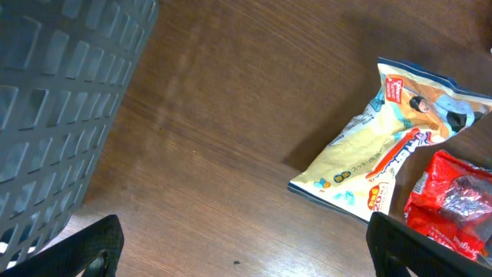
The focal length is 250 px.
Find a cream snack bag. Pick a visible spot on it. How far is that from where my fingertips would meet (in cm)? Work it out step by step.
Where the fingertips would meet: at (244, 227), depth ≈ 9.5 cm
Cream snack bag: at (420, 110), depth ≈ 23.7 cm
Forward = object depth - fingertip depth = 23.7 - 9.5 = 14.2 cm
Right of the fingertips ≈ 16.8 cm
Down from the fingertips ≈ -6.1 cm
Total distance = sqrt(forward^2 + right^2 + down^2) = sqrt(14.2^2 + 16.8^2 + (-6.1)^2) = 22.8 cm
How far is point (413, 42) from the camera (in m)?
0.315
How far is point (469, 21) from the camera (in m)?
0.314
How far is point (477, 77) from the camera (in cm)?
32.1
